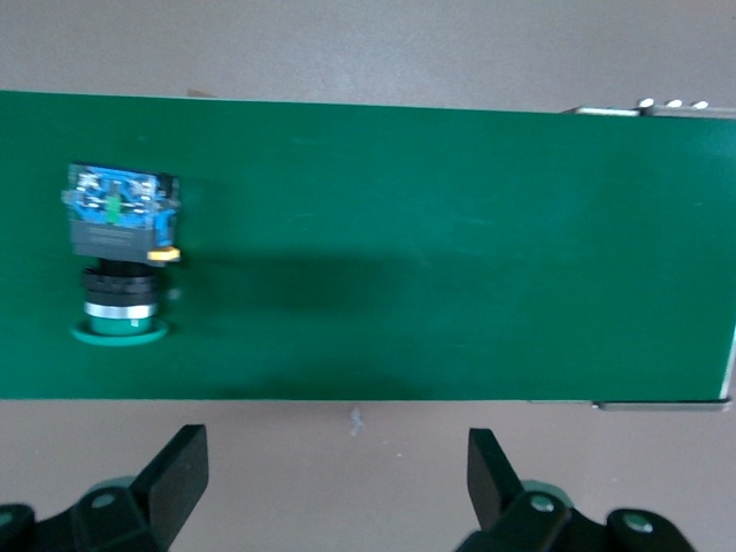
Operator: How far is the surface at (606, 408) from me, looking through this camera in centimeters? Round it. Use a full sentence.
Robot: Measured from the camera, the surface at (606, 408) is 25 centimetres away.
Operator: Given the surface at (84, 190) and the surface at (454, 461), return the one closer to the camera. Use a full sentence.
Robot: Of the surface at (84, 190) and the surface at (454, 461), the shallower in depth is the surface at (84, 190).
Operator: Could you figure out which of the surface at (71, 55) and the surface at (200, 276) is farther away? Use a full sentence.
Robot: Of the surface at (71, 55) and the surface at (200, 276), the one sitting further away is the surface at (71, 55).
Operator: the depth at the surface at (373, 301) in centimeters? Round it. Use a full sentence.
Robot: The camera is separated from the surface at (373, 301) by 22 centimetres.
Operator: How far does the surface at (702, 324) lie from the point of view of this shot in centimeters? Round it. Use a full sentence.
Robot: The camera sees the surface at (702, 324) at a depth of 24 centimetres.
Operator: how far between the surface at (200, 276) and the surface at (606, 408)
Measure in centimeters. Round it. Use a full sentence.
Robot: Taking depth into account, the surface at (200, 276) and the surface at (606, 408) are 23 centimetres apart.
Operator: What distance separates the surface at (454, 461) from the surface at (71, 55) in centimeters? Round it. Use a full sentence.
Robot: The estimated distance from the surface at (71, 55) to the surface at (454, 461) is 36 centimetres.
